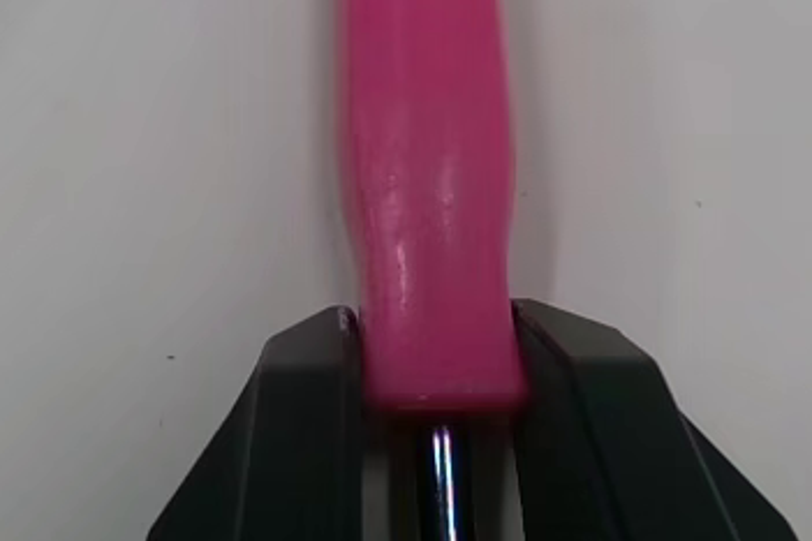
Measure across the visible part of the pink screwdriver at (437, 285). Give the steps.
Actual size ≈ 1.4 cm
Opposite edges: (364, 291), (505, 281)
Size in pixels = √((505 - 364)² + (291 - 281)²) = 141 px
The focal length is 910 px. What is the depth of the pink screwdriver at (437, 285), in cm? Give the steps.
Distance from the camera = focal length × actual size / size in pixels = 910 × 1.4 / 141 = 9.0 cm
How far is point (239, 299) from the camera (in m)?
0.101
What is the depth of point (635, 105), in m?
0.111
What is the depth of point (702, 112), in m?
0.110
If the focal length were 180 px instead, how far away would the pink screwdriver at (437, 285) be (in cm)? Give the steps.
Distance from the camera = focal length × actual size / size in pixels = 180 × 1.4 / 141 = 1.8 cm
